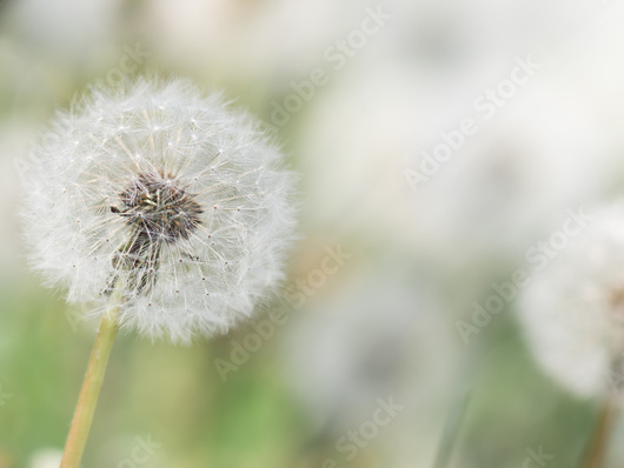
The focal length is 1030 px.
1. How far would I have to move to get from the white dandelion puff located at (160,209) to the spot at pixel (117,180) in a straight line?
1.0 centimeters
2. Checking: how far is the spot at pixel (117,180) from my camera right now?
17.0 centimeters
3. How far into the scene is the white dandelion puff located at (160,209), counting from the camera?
16.6 centimeters
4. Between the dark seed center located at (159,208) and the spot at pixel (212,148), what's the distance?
1.8 centimeters
